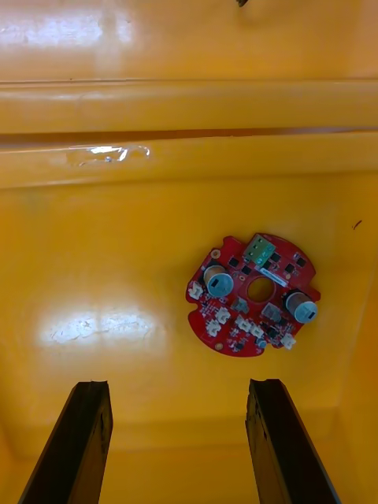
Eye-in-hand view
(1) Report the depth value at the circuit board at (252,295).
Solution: 8.4 inches
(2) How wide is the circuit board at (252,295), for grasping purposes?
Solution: 3.4 inches
